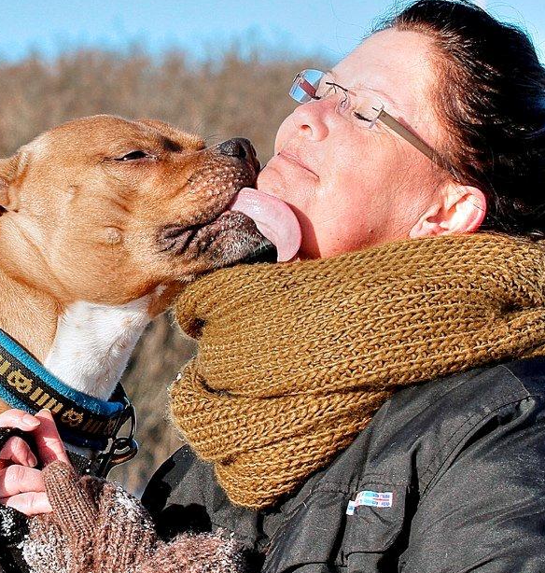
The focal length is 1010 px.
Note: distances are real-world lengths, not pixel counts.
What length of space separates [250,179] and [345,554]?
54.7 inches

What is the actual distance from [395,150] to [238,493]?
0.84m

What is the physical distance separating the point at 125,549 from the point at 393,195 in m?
0.97

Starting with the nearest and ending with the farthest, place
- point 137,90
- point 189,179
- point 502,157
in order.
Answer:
1. point 502,157
2. point 189,179
3. point 137,90

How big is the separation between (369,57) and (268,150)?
8.19 m

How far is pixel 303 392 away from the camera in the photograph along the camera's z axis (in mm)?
1975

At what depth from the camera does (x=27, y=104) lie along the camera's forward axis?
10695mm

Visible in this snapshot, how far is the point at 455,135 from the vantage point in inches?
90.7

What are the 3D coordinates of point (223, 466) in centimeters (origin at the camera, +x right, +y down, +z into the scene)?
(-10, 38, 214)

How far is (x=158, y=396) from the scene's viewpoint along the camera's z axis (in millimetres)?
7429

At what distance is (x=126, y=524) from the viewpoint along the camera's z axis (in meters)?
2.01

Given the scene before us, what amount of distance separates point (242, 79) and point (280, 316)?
11.1m

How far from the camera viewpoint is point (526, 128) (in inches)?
90.6

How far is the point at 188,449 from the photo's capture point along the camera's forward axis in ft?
8.18

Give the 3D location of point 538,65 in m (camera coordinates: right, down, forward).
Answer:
(0.62, -0.51, 2.39)

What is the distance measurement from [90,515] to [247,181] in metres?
1.22

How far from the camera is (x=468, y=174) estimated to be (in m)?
2.31

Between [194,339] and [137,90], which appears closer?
[194,339]

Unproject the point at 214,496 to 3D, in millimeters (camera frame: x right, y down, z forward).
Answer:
(-133, 477, 2275)

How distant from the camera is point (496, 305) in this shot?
1.98 m

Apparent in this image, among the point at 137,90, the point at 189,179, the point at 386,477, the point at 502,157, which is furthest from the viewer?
the point at 137,90

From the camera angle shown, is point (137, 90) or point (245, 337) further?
point (137, 90)
